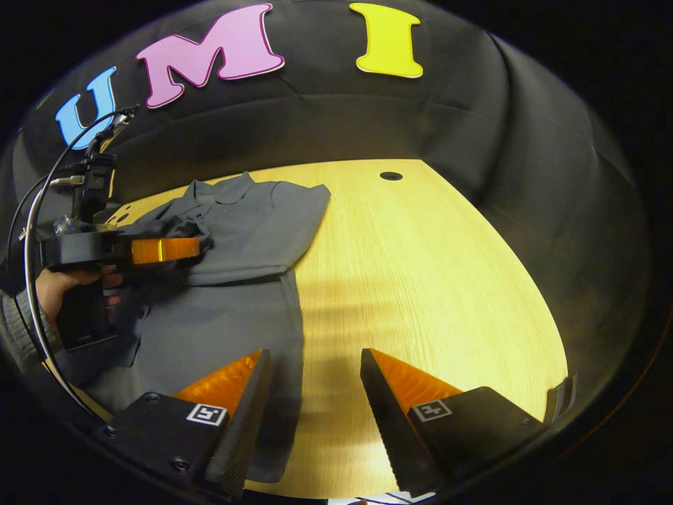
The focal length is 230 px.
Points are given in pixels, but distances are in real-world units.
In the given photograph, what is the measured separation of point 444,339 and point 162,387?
0.300 metres

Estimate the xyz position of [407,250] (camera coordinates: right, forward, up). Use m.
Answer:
(0.095, 0.290, 0.003)

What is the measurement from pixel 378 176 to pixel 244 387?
0.511m

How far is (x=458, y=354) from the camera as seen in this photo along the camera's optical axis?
0.175 m

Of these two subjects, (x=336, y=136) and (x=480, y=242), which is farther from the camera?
(x=336, y=136)

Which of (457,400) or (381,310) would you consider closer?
(457,400)

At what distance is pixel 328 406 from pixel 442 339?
12.7 cm

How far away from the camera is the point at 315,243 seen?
0.314 m

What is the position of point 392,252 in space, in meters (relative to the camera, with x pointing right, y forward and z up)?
(0.073, 0.289, 0.000)

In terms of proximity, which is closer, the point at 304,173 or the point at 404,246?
the point at 404,246

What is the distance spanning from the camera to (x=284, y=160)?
0.560 meters

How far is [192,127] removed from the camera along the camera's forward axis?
1.316 feet

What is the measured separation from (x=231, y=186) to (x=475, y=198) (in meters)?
0.702

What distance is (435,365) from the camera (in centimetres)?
17.0

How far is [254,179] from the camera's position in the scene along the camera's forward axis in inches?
21.11

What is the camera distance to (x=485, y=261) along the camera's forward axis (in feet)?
0.865

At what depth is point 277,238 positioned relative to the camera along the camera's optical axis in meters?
0.301

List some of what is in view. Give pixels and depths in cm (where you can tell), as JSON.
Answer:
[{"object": "wooden table", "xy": [433, 266], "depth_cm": 26.5}, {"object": "cable", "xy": [34, 210]}, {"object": "shirt", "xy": [258, 224], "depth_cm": 32.9}]
